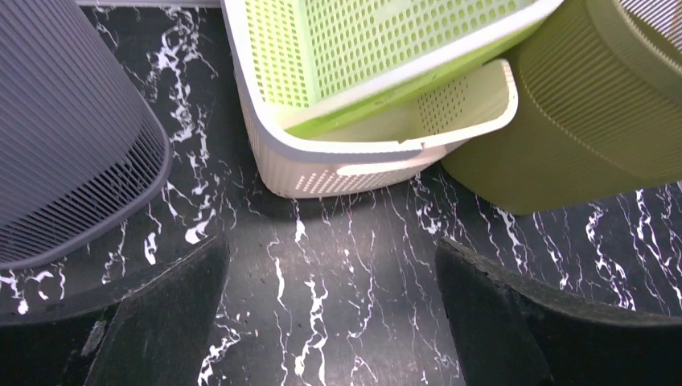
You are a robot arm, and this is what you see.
[request] The point at (x=271, y=43) — depth (inches)?
[reply] approximately 18.6 inches
[request] Say which is more distant from the camera: the point at (x=159, y=243) or the point at (x=167, y=31).
[reply] the point at (x=167, y=31)
[request] What's the distance to the point at (x=276, y=46) from the camera position (inches)?
[reply] approximately 18.7 inches
[request] closest to cam between the point at (x=391, y=214) and the point at (x=90, y=89)?
[reply] the point at (x=90, y=89)
